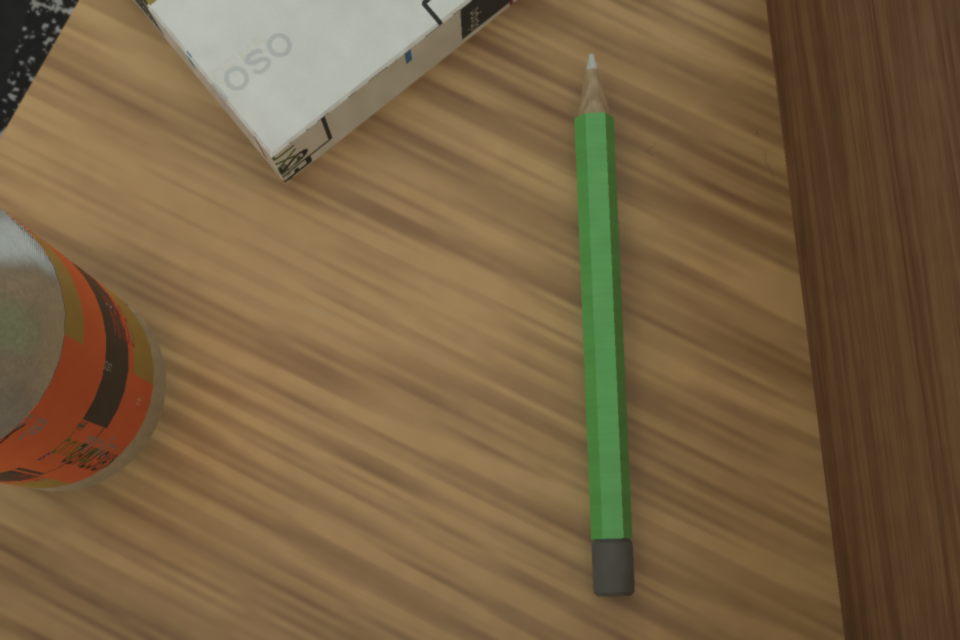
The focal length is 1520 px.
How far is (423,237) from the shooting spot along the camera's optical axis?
15.96 inches

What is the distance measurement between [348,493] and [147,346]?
2.51 inches

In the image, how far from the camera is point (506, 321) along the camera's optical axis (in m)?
0.401

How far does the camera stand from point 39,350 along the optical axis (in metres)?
0.291

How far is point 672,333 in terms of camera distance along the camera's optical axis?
1.314ft

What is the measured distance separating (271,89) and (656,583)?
160 mm

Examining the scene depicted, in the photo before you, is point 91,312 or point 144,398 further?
point 144,398

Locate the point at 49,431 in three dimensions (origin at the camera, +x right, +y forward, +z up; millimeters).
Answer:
(-91, 321, -24)

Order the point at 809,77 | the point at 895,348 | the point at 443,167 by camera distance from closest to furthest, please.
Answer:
1. the point at 895,348
2. the point at 809,77
3. the point at 443,167

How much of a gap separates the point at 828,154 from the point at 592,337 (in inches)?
2.99

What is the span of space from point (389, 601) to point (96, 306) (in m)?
0.111

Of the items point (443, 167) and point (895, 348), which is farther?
point (443, 167)

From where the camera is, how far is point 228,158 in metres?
0.410

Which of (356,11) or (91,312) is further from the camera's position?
(356,11)

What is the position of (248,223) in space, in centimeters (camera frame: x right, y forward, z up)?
(-6.2, 40.7, 2.6)

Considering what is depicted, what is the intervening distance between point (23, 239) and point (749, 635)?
0.207 meters

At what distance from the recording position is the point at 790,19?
0.388m

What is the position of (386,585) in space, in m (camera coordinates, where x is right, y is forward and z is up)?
(-0.024, 0.390, -0.068)

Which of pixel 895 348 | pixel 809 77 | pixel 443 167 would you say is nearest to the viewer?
pixel 895 348

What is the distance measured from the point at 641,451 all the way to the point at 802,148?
8.8 centimetres

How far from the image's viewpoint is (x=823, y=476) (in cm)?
39.4

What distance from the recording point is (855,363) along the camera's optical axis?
352mm

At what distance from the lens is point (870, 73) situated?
1.045ft
